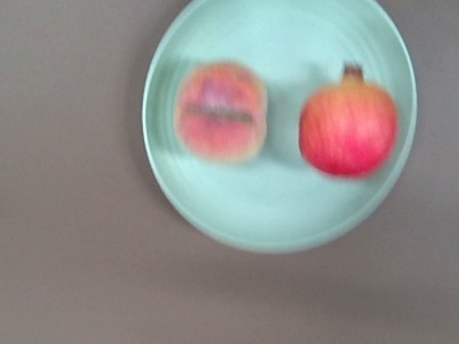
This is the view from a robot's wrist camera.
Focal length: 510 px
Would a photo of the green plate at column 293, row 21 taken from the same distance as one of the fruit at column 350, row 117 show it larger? yes
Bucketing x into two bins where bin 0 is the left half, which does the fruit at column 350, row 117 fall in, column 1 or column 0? column 1
